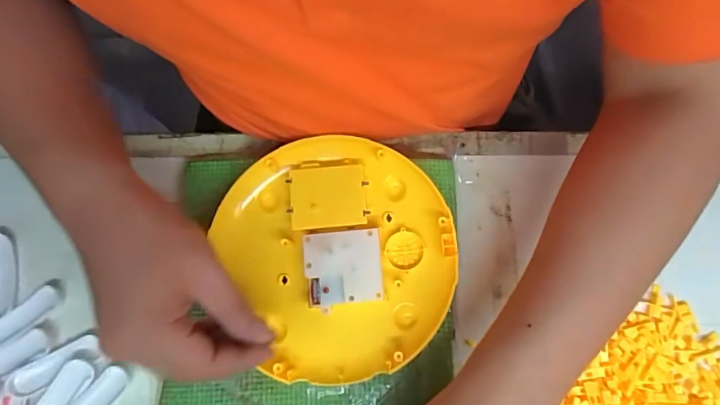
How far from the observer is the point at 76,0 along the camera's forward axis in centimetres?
28.1

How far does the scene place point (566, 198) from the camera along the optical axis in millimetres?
290

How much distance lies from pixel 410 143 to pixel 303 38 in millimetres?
161

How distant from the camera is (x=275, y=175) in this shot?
1.251ft

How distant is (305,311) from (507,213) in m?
0.19

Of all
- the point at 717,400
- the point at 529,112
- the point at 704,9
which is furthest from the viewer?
the point at 529,112

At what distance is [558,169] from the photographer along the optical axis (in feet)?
1.28

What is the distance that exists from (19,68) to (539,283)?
36.9 centimetres

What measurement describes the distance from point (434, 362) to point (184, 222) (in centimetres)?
20.7

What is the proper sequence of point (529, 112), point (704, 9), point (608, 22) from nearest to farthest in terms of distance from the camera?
point (704, 9) → point (608, 22) → point (529, 112)

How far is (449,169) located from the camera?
1.258 ft

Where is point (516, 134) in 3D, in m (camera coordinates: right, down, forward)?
(0.141, -0.060, 0.399)

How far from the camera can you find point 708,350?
34.4 cm

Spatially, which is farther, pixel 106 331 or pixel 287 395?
pixel 287 395

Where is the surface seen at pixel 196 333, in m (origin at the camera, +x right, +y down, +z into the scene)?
(-0.091, 0.074, 0.273)

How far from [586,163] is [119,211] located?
0.29m

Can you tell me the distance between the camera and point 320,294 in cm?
34.3

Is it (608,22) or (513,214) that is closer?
(608,22)

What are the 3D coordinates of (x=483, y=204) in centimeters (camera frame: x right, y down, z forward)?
(10.7, 0.2, 38.8)

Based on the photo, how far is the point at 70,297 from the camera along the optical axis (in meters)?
0.41

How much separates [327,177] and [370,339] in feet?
0.43

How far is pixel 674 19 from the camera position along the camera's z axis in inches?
8.45

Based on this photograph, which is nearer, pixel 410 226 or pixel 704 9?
pixel 704 9
